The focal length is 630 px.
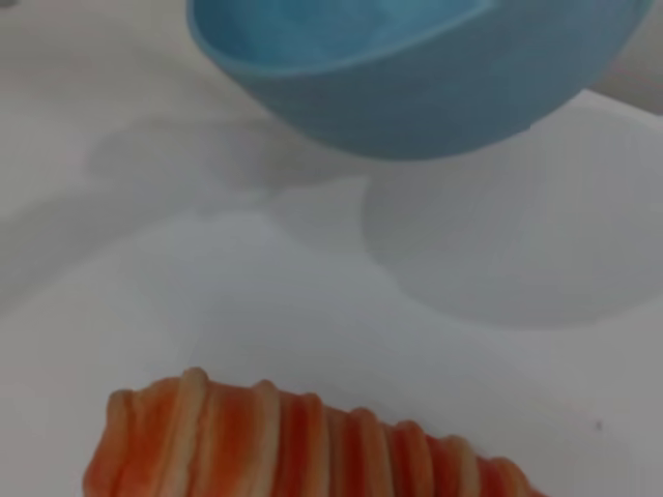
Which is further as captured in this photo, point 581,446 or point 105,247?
point 105,247

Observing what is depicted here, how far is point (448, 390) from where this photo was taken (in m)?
0.251

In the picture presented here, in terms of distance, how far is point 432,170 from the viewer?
34.3cm

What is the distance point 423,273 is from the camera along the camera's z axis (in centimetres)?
29.3

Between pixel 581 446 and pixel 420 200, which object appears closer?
pixel 581 446

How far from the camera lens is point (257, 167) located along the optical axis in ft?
1.177

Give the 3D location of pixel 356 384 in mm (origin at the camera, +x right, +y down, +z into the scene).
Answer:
(7, 55, 255)

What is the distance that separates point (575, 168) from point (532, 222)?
0.149 ft

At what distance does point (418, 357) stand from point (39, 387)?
0.532 feet

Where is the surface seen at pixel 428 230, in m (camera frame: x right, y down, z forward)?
(0.045, -0.010, 0.313)

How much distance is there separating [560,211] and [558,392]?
104 millimetres

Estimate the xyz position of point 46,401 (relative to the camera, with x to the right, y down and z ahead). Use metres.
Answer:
(-0.123, 0.064, 0.267)

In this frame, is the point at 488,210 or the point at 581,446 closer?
the point at 581,446

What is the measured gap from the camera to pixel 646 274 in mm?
281

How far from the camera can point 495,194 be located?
32.7 cm

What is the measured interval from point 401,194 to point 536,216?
6.9 cm

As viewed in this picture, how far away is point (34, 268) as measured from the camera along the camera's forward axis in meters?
0.320

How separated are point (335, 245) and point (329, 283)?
0.080 ft

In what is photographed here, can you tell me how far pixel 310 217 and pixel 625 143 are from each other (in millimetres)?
174

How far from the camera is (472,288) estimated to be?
28.6cm

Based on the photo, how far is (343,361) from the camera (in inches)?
10.37
